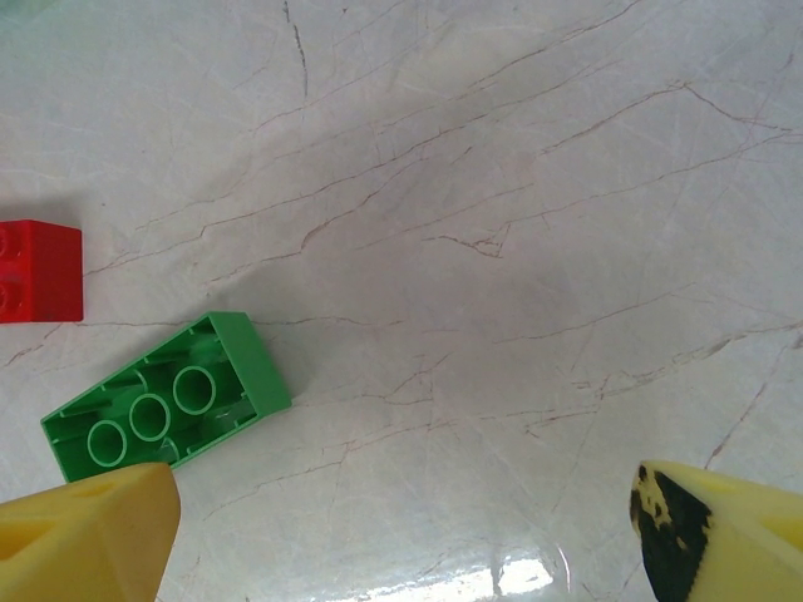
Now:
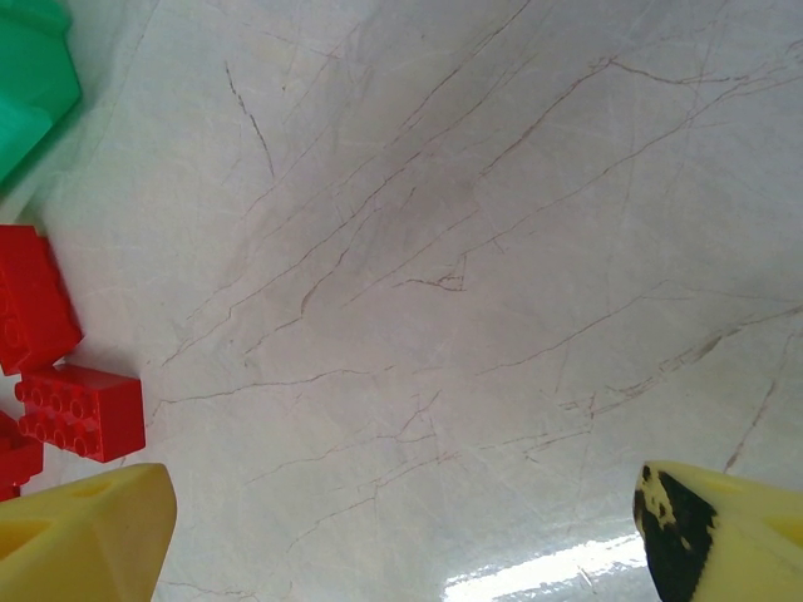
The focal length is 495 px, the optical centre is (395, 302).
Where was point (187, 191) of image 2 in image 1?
[182, 84]
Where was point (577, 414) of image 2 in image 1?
[588, 394]
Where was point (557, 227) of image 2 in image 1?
[606, 217]
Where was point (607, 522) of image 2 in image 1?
[597, 501]
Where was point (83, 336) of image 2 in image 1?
out of view
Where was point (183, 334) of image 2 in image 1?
[126, 245]
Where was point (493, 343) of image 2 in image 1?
[519, 314]
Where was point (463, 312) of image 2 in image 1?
[494, 279]
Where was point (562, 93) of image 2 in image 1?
[637, 100]
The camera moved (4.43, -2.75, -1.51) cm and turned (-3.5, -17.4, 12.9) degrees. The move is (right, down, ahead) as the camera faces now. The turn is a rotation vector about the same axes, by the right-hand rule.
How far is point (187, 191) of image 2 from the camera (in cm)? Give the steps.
In image 1: (182, 84)
Lens distortion: small
With the camera's turn undone = (182, 84) rotated by (3.5, 17.4, -12.9) degrees = (297, 103)
Disparity in x = 297 − 187 = 110 px
Pixels from centre = 297 − 395 = -98 px
Depth = (focal length × move right − pixels from centre × move ahead) ÷ disparity = (495 × 4.43 − (-98) × (-1.51)) ÷ 110 = (2192.85 − 147.98) ÷ 110 = 2044.87 ÷ 110 = 18.6 cm
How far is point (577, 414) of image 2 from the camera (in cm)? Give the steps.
In image 1: (588, 394)
Lens distortion: small
With the camera's turn undone = (588, 394) rotated by (3.5, 17.4, -12.9) degrees = (805, 305)
Disparity in x = 805 − 577 = 228 px
Pixels from centre = 805 − 395 = 410 px
Depth = (focal length × move right − pixels from centre × move ahead) ÷ disparity = (495 × 4.43 − 410 × (-1.51)) ÷ 228 = (2192.85 − (-619.1)) ÷ 228 = 2811.95 ÷ 228 = 12.3 cm
